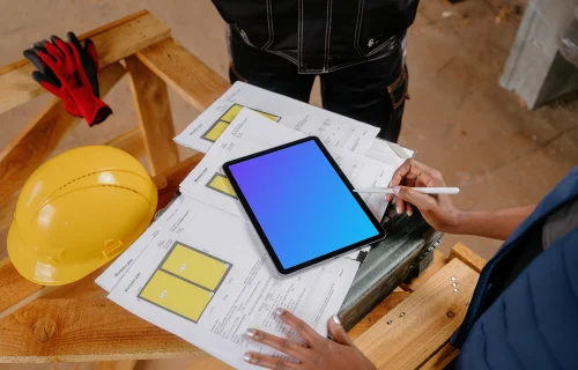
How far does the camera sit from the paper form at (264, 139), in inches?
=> It's roughly 57.1 in from the lens.
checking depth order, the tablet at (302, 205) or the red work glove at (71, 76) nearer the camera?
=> It's the tablet.
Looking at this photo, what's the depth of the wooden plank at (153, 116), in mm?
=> Maybe 2009 mm.
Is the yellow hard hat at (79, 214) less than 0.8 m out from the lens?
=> Nope.
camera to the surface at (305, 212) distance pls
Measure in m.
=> It's roughly 1.325 m from the lens.
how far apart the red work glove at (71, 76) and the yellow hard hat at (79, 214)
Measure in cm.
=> Approximately 49.3 cm.
